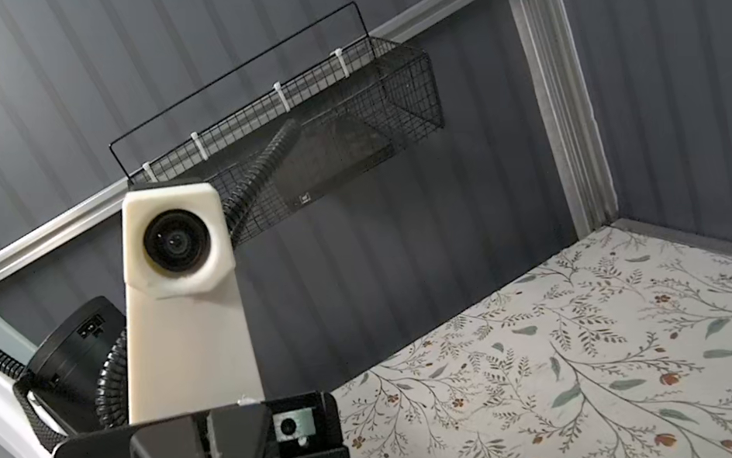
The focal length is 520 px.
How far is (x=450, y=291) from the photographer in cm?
86.8

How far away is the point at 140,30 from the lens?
653 mm

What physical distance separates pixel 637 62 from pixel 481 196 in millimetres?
244

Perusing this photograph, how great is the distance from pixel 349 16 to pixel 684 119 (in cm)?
42.4

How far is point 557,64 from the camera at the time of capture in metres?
0.832

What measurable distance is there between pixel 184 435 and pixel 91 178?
0.610 metres

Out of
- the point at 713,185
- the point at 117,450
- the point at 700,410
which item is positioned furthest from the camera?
the point at 713,185

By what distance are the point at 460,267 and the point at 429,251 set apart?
0.060 m

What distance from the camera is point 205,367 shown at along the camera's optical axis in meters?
0.177

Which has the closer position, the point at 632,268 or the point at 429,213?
the point at 632,268

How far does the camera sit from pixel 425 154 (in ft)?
2.672

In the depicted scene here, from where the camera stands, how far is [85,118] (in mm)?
644

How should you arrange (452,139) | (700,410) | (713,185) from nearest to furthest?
(700,410) < (713,185) < (452,139)

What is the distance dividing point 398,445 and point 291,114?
1.373 ft

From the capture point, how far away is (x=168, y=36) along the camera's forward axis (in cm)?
66.4

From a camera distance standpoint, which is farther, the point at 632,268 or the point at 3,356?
the point at 632,268

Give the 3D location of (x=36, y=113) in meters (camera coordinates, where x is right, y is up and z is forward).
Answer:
(-0.423, 0.139, 0.624)

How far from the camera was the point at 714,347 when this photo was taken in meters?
0.560

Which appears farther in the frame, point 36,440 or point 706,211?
point 706,211

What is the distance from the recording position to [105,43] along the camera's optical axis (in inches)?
25.23

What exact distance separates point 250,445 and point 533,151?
80.1cm

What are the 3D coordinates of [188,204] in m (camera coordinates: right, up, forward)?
(-0.057, 0.007, 0.160)

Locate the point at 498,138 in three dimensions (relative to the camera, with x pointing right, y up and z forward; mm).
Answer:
(190, 122, 850)
